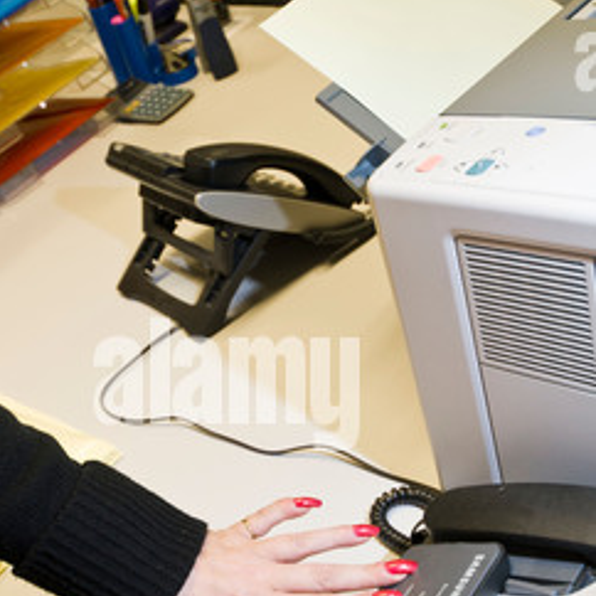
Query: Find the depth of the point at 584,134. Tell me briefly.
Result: It's roughly 111 centimeters from the lens.
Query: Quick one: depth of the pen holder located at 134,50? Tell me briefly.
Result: Depth: 194 centimeters.
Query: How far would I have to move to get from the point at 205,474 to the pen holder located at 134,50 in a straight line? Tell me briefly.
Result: It's about 73 centimeters.
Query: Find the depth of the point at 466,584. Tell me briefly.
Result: About 114 centimeters from the camera.
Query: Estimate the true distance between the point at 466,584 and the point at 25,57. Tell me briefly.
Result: That's roughly 98 centimeters.
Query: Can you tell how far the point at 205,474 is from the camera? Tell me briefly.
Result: It's roughly 140 centimeters from the lens.
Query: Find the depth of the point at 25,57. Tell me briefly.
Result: About 187 centimeters from the camera.
